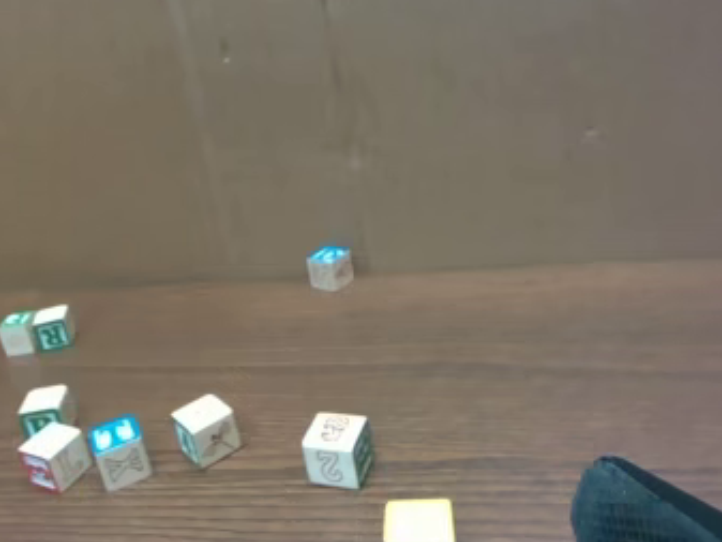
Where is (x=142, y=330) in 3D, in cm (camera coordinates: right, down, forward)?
(-20.2, 5.6, 62.3)

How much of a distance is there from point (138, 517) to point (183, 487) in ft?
0.106

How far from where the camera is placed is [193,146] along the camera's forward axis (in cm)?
65.6

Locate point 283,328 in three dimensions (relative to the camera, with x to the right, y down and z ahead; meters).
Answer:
(-0.067, 0.049, 0.591)

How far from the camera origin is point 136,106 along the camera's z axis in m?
0.653

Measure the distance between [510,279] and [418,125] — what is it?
152 mm

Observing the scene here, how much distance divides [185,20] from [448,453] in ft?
1.413

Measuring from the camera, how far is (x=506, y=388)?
473 millimetres

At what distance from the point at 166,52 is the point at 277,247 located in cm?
21.4

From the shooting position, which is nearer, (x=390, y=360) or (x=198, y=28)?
(x=390, y=360)

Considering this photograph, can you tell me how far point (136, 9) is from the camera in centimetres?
60.9

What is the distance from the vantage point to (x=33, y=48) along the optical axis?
2.139 ft

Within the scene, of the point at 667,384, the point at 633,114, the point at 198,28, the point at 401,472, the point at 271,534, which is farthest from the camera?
the point at 198,28

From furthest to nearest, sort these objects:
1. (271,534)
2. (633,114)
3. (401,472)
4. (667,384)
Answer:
1. (633,114)
2. (667,384)
3. (401,472)
4. (271,534)

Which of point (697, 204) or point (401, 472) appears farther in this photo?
point (697, 204)

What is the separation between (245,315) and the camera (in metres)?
0.622

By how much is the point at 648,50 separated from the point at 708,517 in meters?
0.528

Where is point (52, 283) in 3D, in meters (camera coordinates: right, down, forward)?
(-0.366, 0.016, 0.782)

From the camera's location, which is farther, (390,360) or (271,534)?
(390,360)

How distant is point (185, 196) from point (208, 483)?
34.2cm

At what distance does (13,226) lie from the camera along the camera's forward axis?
0.763m

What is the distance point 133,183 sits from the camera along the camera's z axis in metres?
0.692

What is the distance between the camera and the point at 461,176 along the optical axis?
61.2cm
